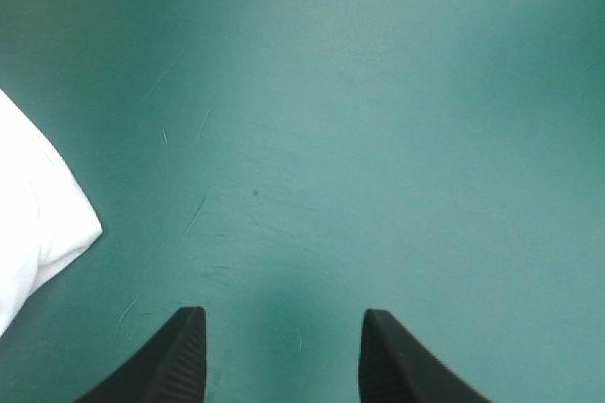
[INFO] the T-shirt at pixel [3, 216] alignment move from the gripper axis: Left by 18.1 centimetres, down by 4.7 centimetres.
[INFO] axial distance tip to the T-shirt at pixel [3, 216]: 20.6 centimetres.
